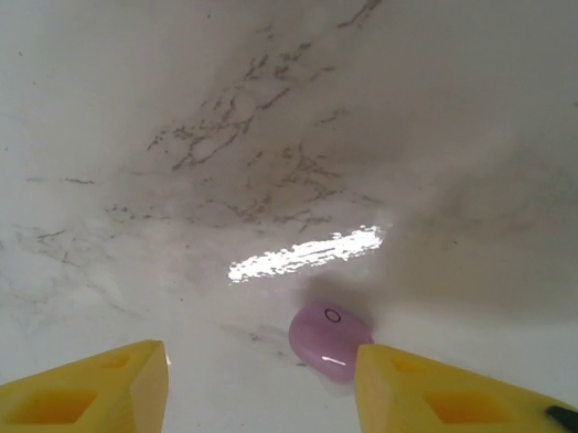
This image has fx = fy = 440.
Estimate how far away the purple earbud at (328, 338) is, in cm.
10.7
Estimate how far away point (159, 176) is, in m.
0.112
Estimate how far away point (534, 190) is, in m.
0.083
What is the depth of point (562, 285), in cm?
8.9
